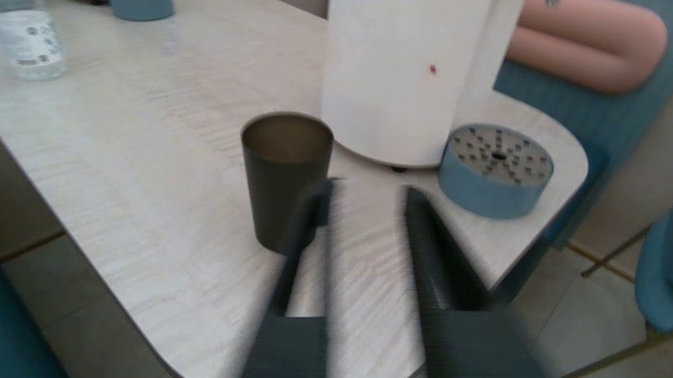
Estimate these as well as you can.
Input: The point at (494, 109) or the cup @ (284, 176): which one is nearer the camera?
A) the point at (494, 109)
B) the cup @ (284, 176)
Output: B) the cup @ (284, 176)
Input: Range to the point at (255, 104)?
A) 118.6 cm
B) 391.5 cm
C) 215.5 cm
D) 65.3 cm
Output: D) 65.3 cm
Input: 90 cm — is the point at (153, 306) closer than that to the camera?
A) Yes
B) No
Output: A) Yes
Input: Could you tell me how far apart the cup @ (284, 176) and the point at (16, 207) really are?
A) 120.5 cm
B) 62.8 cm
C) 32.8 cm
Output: A) 120.5 cm
